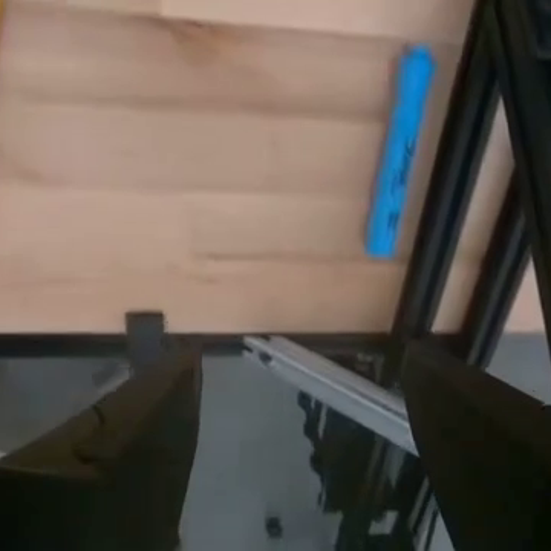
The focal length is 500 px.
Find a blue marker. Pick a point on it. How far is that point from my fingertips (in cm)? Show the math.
Where the fingertips would meet: at (306, 364), depth ≈ 10.9 cm
Blue marker: at (414, 78), depth ≈ 26.9 cm
Forward = object depth − fingertip depth = 26.9 − 10.9 = 16.0 cm
Right of the fingertips ≈ 7.4 cm
Down from the fingertips ≈ -12.8 cm
Straight-line distance = √(forward² + right² + down²) = √(16.0² + 7.4² + (-12.8)²) = 21.8 cm
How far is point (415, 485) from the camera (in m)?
0.45
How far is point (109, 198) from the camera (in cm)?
29.1
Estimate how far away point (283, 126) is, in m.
0.28
